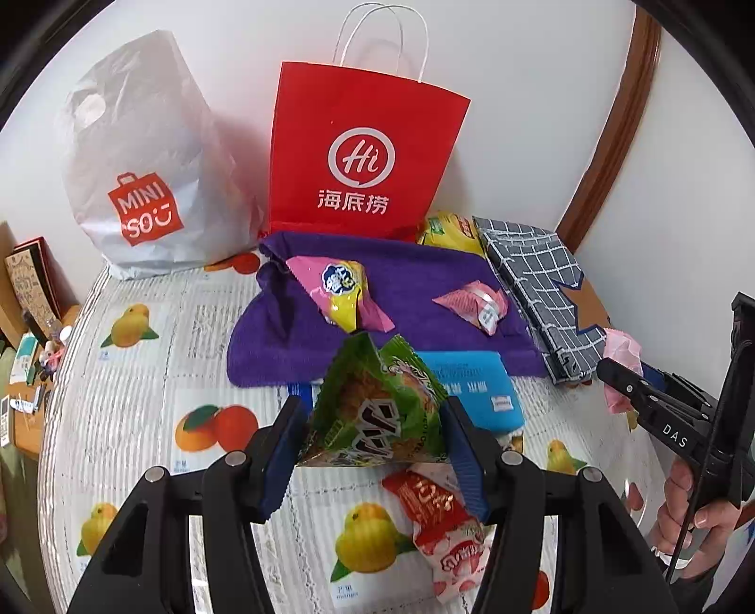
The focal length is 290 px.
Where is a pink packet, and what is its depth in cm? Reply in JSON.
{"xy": [475, 303], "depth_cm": 35.9}
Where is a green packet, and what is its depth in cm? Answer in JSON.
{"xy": [378, 401], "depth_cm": 9.5}
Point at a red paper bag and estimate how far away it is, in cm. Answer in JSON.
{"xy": [363, 143], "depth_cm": 30.0}
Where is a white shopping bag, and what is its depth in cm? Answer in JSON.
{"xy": [153, 192], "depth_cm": 22.8}
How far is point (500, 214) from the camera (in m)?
0.563
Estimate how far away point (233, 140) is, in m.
0.337
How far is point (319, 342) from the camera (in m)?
0.309
